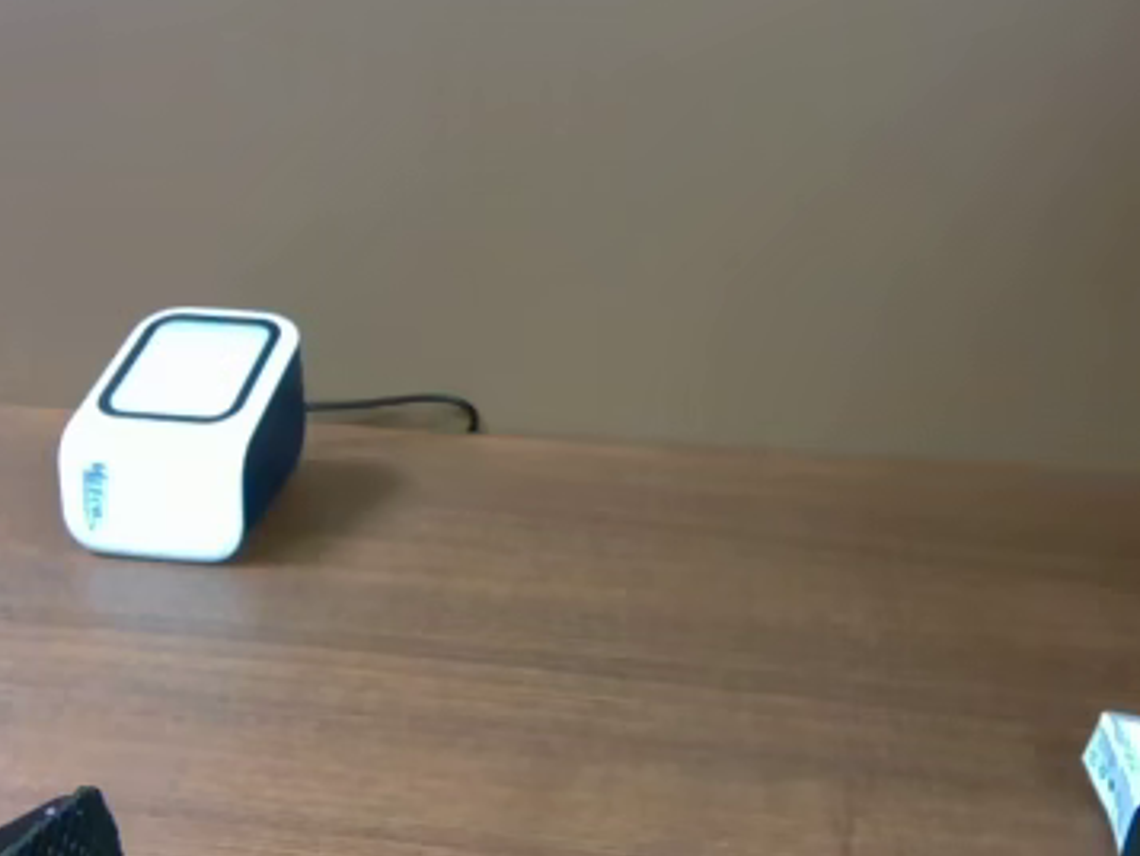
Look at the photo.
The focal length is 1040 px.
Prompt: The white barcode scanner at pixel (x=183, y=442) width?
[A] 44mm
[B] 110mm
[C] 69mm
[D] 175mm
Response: [B] 110mm

